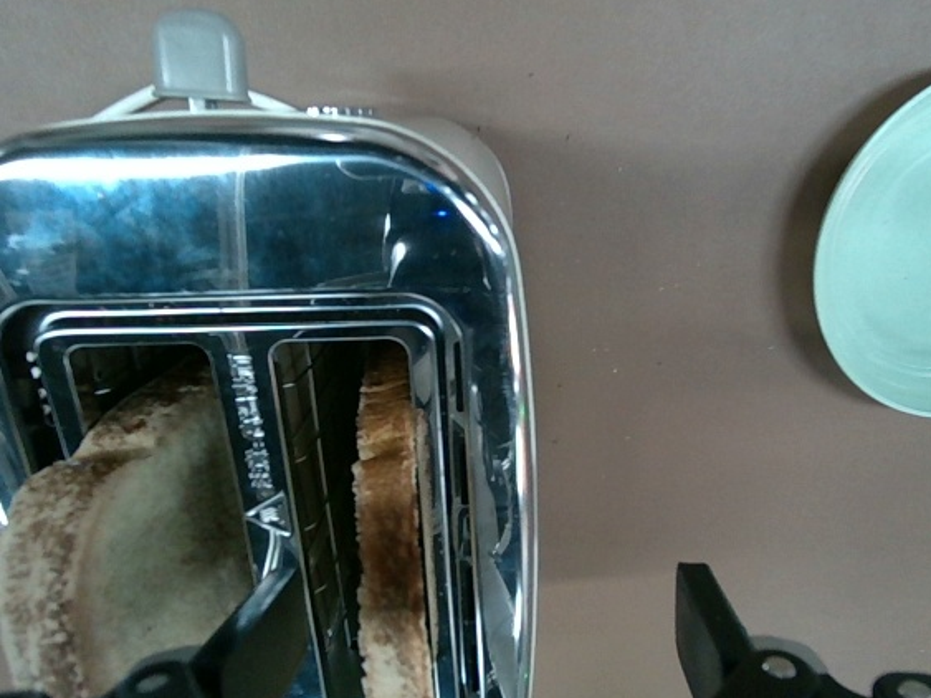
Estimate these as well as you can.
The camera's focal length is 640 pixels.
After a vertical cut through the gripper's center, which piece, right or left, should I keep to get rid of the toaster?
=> right
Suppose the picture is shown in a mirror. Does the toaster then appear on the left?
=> no
